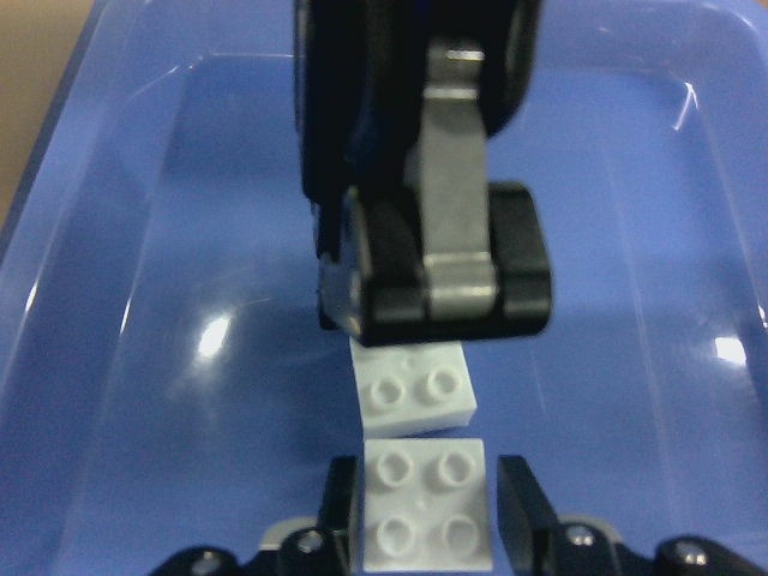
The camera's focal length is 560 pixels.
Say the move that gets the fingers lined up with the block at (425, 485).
left: 2 mm, up: 10 mm
